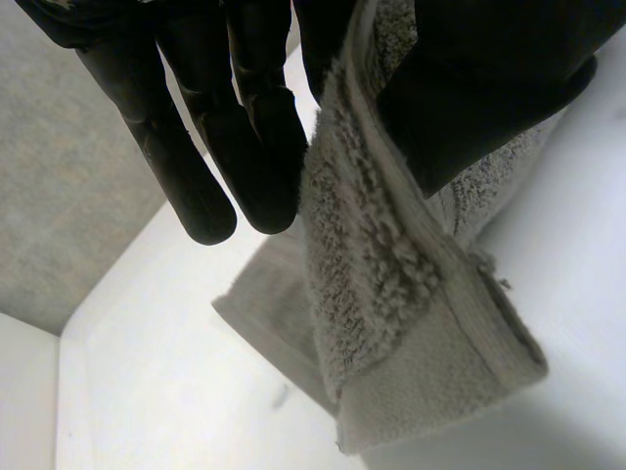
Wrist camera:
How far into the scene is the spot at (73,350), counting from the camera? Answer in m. 0.615 m
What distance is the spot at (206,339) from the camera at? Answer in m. 0.388 m
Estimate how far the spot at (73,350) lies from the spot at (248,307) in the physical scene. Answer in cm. 42.4 cm
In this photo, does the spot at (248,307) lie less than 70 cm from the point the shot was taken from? yes
